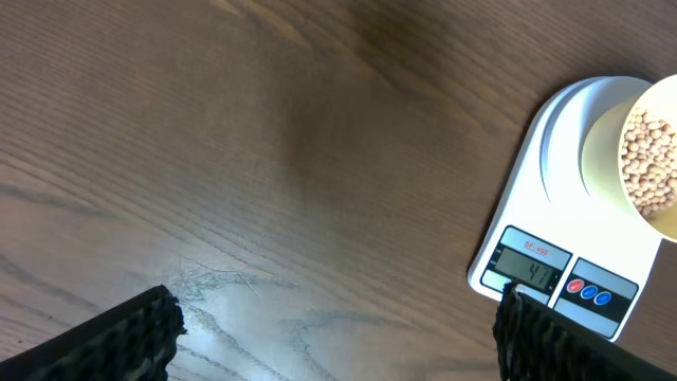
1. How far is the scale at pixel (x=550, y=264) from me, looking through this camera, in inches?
about 11.3 inches
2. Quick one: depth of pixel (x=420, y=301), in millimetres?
about 290 millimetres
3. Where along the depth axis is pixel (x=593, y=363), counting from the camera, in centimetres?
about 6.4 centimetres
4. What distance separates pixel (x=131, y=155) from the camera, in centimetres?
about 25.8 centimetres
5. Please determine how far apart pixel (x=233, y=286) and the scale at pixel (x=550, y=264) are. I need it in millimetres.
about 261 millimetres
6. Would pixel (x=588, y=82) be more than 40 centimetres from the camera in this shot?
nope
